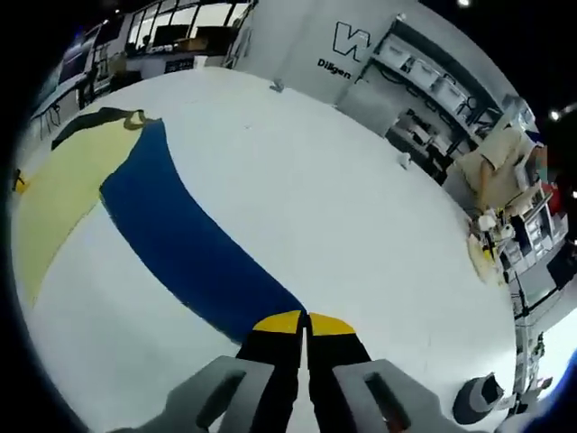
Could you estimate how far the spot at x=226, y=225 is from the camera? [cm] Format: JSON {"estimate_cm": 20.4}
In the actual world, the spot at x=242, y=218 is how far from the spot at x=414, y=347? [cm] Format: JSON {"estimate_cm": 23.6}
what's the real distance the spot at x=379, y=166 to the spot at x=226, y=225
[cm] Format: JSON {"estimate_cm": 28.0}
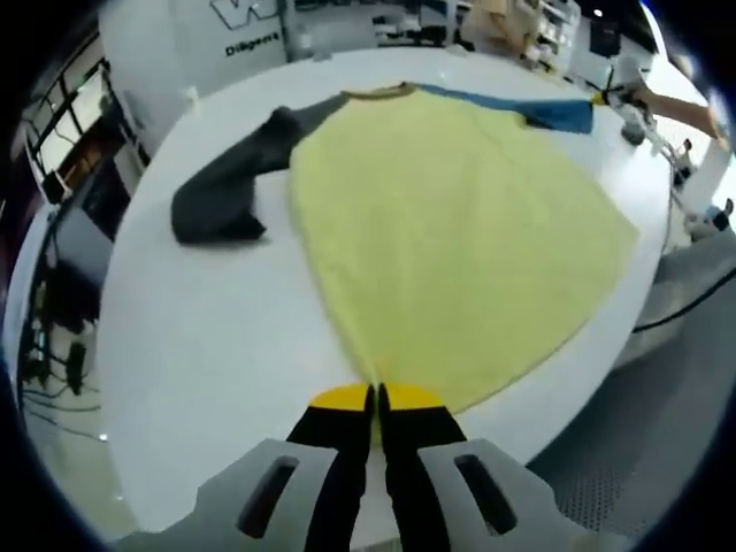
Could you estimate how far the spot at x=293, y=409 is from the camera? [cm] Format: JSON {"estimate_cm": 12.6}
In the actual world, the spot at x=483, y=132 is how far from the spot at x=309, y=329? [cm] Format: JSON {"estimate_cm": 27.6}
what's the real distance the spot at x=485, y=405 to the spot at x=416, y=401
[cm] Format: JSON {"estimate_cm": 6.3}
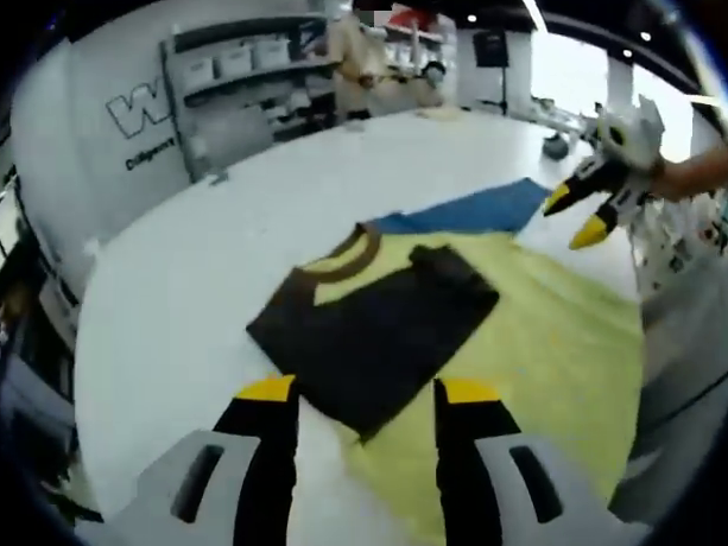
Could you estimate how far the spot at x=495, y=151 is from the camera? [cm] Format: JSON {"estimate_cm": 67.4}
In the actual world, the spot at x=518, y=153 is how far from the spot at x=524, y=356? [cm] Format: JSON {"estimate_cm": 77.1}
what's the real distance the spot at x=495, y=151 to the spot at x=575, y=279
[cm] Format: JSON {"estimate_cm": 59.6}
